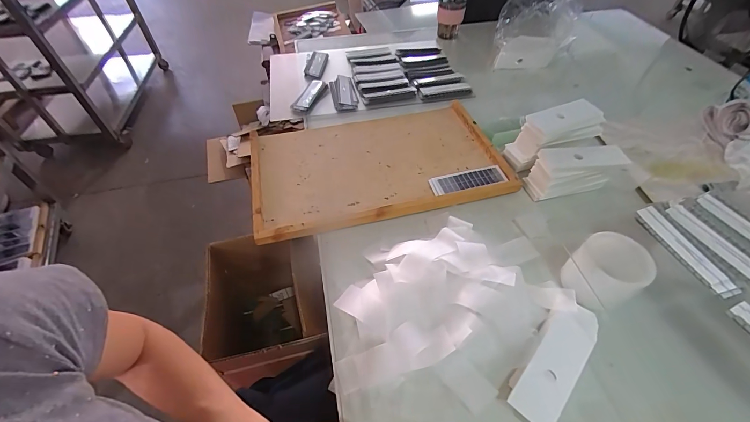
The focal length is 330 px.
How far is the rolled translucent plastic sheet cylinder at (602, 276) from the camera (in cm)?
48.4
